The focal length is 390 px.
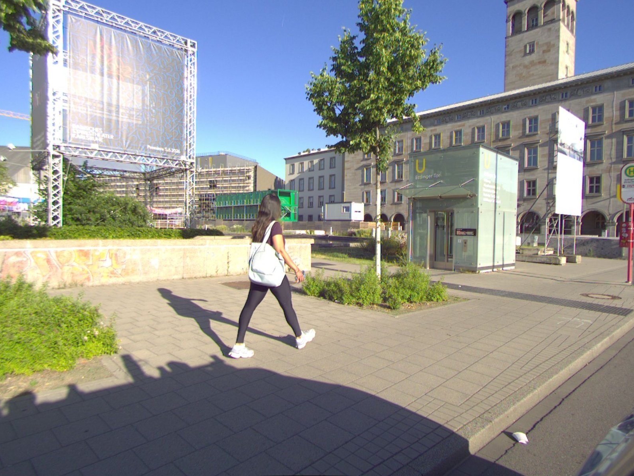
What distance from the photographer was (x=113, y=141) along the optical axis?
14275 mm

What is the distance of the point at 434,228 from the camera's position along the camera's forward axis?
1493cm

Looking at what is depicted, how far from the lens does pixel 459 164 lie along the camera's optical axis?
1389 centimetres

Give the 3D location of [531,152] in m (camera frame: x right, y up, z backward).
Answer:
(31.82, 12.20, -59.06)

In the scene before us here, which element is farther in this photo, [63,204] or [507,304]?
[63,204]

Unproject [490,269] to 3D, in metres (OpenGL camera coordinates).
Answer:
(6.09, -1.07, -13.95)

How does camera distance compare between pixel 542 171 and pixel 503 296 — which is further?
pixel 542 171

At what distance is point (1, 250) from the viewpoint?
7002 mm

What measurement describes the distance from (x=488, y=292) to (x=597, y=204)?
164 feet

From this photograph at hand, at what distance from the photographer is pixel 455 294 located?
8.76m

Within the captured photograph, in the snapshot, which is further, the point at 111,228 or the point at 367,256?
the point at 367,256

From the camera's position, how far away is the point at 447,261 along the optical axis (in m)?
14.7

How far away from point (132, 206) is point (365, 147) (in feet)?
36.2

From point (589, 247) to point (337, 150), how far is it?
23.8 metres

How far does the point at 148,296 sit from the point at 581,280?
1177 centimetres

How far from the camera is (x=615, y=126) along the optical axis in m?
47.0

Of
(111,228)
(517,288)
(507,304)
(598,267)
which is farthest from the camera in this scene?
(598,267)

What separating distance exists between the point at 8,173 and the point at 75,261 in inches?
2839

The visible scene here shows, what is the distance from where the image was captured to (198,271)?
9.66 m

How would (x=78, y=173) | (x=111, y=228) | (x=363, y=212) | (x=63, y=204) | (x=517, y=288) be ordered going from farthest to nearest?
(x=363, y=212) → (x=78, y=173) → (x=63, y=204) → (x=111, y=228) → (x=517, y=288)

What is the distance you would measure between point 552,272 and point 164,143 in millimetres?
15203

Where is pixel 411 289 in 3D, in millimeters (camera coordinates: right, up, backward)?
(1822, -953, -7644)

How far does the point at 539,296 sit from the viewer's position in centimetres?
870
